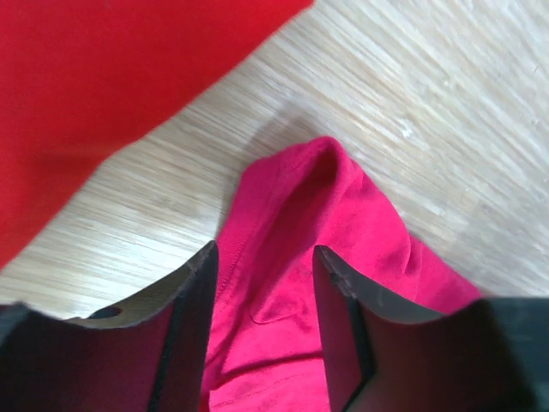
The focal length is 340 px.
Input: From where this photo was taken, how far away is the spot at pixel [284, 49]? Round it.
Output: ~6 in
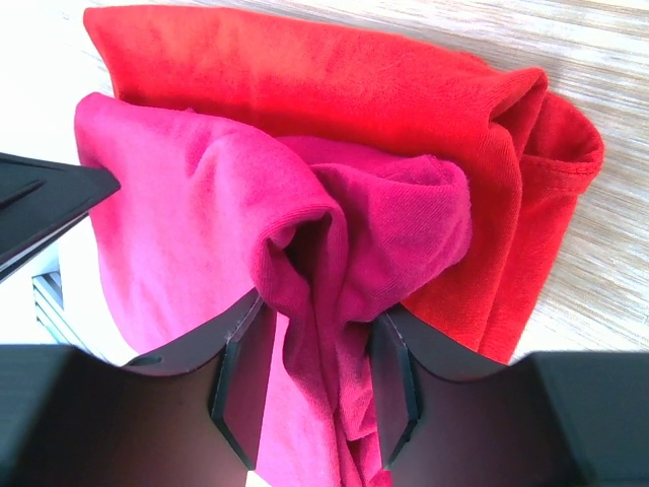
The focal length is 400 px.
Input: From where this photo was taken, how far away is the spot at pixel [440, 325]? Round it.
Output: ~6 in
